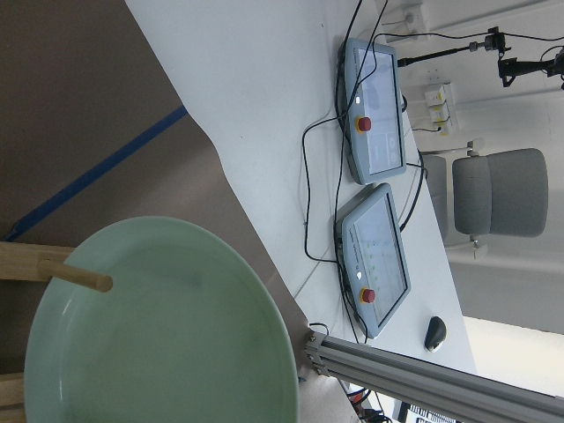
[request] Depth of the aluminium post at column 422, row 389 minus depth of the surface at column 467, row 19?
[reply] approximately -59.6 inches
